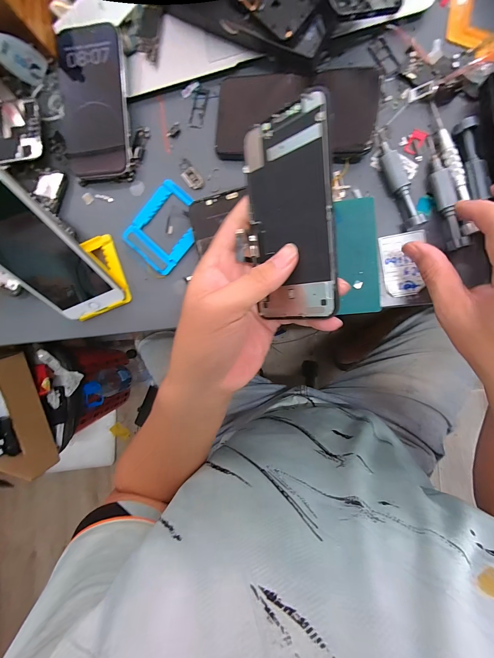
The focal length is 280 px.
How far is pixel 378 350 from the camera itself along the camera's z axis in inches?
21.70

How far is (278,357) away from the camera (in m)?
0.992

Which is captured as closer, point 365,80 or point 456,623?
point 456,623

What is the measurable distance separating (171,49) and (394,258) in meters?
0.317

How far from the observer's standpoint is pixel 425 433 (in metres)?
0.468

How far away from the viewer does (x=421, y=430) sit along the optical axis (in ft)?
1.530

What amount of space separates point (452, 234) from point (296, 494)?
0.279 m

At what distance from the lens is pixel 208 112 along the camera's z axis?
30.1 centimetres

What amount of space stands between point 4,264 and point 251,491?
30.8cm

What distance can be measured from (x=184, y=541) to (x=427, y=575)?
0.552ft

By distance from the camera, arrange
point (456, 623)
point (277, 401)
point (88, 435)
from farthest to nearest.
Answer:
1. point (88, 435)
2. point (277, 401)
3. point (456, 623)

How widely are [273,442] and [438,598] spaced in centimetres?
20.8

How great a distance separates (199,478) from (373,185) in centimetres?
35.0

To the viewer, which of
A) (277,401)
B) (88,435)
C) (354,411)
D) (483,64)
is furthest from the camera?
(88,435)

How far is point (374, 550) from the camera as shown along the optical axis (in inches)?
7.98

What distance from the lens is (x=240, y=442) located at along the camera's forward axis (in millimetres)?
359

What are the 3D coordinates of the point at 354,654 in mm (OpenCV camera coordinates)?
(58, 176, 151)

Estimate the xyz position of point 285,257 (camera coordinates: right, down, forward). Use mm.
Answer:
(28, -51, 201)

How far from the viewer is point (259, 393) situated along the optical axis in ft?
1.870

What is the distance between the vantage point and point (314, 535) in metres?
0.220

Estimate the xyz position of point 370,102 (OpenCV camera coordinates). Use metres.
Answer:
(0.114, -0.209, 0.259)

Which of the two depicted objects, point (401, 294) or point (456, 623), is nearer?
point (456, 623)

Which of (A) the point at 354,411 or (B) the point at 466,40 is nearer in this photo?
(B) the point at 466,40
